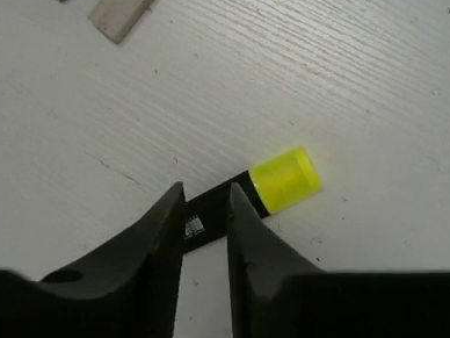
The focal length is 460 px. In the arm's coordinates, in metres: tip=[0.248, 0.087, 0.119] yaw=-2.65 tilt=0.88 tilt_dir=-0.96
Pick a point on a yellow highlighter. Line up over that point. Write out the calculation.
Yellow highlighter: at (283, 181)
Going straight down, the gripper lands at: (240, 168)
Offset right in the picture ~ 0.024 m
Offset up in the picture ~ -0.006 m
Picture right, in the arm's axes = (cos(yaw), sin(yaw)) = (cos(-2.65), sin(-2.65)) = (-0.882, -0.472)
Picture up, in the arm's axes = (-sin(yaw), cos(yaw)) = (0.472, -0.882)
Move = offset right * picture right + offset up * picture up = 0.024 * (-0.882, -0.472) + (-0.006) * (0.472, -0.882) = (-0.024, -0.006) m
New position = tip + move = (0.248, 0.087) + (-0.024, -0.006) = (0.224, 0.081) m
Length of the move = sqrt((-0.024)**2 + (-0.006)**2) = 0.025 m
Lined up before the move (within 0.02 m)? 0.025 >= 0.02, so no
